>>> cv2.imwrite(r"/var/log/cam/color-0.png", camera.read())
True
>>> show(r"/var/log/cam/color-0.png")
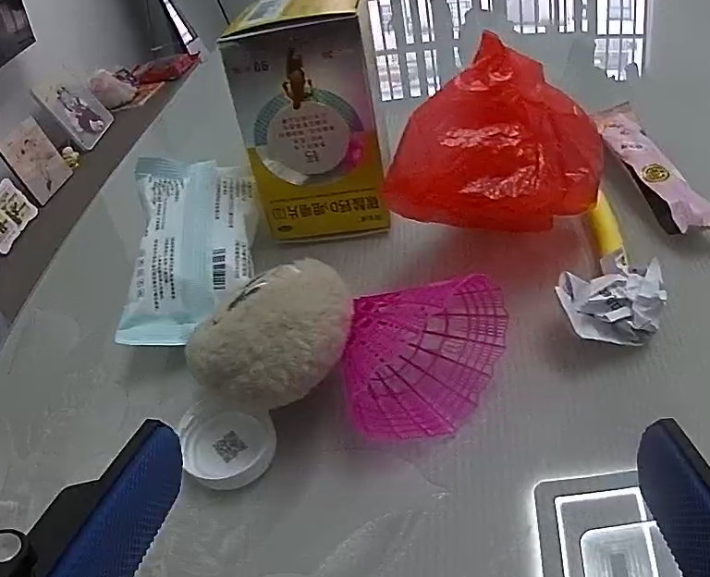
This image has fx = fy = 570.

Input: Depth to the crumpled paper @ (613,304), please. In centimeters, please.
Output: 21.0
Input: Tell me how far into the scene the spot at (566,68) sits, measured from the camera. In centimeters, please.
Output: 43.0
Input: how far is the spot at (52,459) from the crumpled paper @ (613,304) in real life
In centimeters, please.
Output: 25.4
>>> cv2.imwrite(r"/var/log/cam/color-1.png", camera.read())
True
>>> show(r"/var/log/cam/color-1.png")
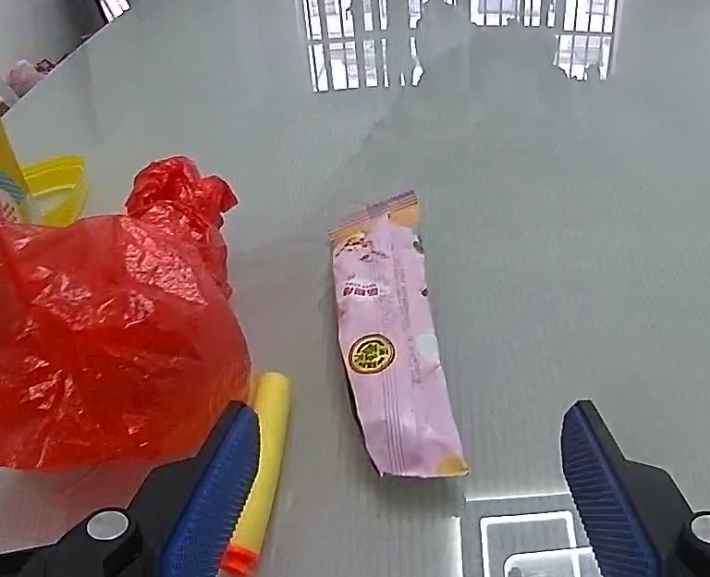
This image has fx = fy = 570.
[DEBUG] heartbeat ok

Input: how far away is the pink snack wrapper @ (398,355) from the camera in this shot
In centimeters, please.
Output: 18.5
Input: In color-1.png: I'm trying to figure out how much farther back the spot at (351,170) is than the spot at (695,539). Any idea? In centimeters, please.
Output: 23.7
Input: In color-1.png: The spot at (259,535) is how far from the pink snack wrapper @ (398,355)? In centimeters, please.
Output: 7.2
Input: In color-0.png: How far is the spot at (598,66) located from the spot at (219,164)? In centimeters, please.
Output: 32.1
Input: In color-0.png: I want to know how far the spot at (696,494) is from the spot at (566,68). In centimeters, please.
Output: 43.1
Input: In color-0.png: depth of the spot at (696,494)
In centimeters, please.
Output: 7.9
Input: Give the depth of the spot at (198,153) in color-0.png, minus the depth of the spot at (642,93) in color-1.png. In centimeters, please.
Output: 7.0
